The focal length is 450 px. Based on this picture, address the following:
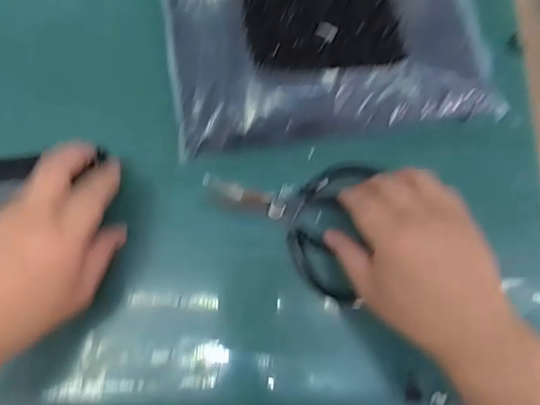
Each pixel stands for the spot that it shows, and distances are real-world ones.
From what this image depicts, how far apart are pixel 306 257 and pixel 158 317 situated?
138mm

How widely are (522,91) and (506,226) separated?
0.446 feet

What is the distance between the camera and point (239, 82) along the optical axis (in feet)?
1.308

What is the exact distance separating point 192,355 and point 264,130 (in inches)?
8.03

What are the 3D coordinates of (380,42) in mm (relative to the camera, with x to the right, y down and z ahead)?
(97, -141, 408)

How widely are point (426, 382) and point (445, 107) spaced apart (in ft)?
0.776

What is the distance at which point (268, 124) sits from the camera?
0.404 m

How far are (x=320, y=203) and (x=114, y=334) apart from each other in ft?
0.699

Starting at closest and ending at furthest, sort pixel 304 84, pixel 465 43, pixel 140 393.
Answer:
pixel 140 393, pixel 304 84, pixel 465 43

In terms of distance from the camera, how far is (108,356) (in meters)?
0.370

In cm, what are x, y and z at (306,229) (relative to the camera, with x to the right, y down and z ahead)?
(3.1, 2.4, 40.4)

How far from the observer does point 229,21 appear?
412 mm

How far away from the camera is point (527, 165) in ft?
1.457

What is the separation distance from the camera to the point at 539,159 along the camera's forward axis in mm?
448

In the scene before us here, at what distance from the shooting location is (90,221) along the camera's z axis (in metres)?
0.313

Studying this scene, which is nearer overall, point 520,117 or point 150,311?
point 150,311

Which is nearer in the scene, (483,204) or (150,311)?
(150,311)

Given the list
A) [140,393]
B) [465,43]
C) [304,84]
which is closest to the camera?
[140,393]

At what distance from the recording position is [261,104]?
0.397 meters

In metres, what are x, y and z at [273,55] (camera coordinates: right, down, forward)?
(0.002, -0.132, 0.405)

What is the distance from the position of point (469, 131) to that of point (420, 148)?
5.4 centimetres

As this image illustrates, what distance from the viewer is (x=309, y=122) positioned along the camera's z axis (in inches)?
16.19
